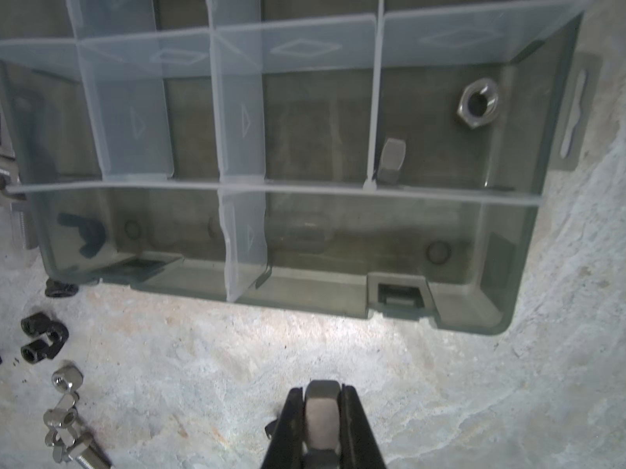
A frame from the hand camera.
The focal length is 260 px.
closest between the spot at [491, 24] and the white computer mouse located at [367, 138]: not in the image
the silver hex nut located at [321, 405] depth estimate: 7.9 cm
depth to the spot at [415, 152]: 16.3 cm
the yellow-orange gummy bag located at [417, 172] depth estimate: not in frame
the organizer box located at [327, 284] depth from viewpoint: 18.7 cm
